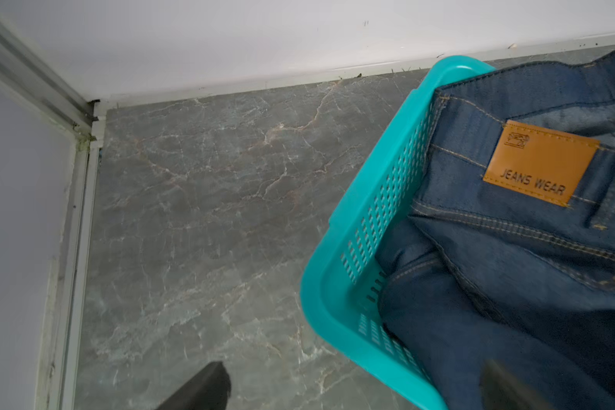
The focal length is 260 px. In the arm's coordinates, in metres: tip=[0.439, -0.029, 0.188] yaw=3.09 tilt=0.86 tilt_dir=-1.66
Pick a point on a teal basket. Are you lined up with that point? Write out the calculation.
Teal basket: pixel (332, 276)
Going straight down, the gripper lands at: (337, 357)
Offset right in the image ≈ -0.005 m
Offset up in the image ≈ 0.055 m
Image right, in the arm's axes = (cos(yaw), sin(yaw)) = (cos(3.09), sin(3.09)) = (-0.999, 0.052)
Image up, in the arm's axes = (-sin(yaw), cos(yaw)) = (-0.052, -0.999)
Move = offset right × image right + offset up × image up = -0.005 × (-0.999, 0.052) + 0.055 × (-0.052, -0.999) = (0.002, -0.055) m
New position = tip + move = (0.439, -0.029) + (0.002, -0.055) = (0.441, -0.084) m
Length of the move = √(0.002² + (-0.055)²) = 0.055 m
Lined up (within 0.02 m)? 0.055 ≥ 0.02, so no
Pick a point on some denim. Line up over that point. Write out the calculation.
Denim: pixel (593, 276)
Going straight down, the gripper lands at: (337, 357)
Offset right in the image ≈ 0.183 m
Offset up in the image ≈ 0.051 m
Image right, in the arm's axes = (cos(yaw), sin(yaw)) = (cos(3.09), sin(3.09)) = (-0.999, 0.052)
Image up, in the arm's axes = (-sin(yaw), cos(yaw)) = (-0.052, -0.999)
Move = offset right × image right + offset up × image up = 0.183 × (-0.999, 0.052) + 0.051 × (-0.052, -0.999) = (-0.185, -0.041) m
New position = tip + move = (0.439, -0.029) + (-0.185, -0.041) = (0.254, -0.070) m
Length of the move = √((-0.185)² + (-0.041)²) = 0.189 m
Lined up to begin with (within 0.02 m)? 0.189 ≥ 0.02, so no
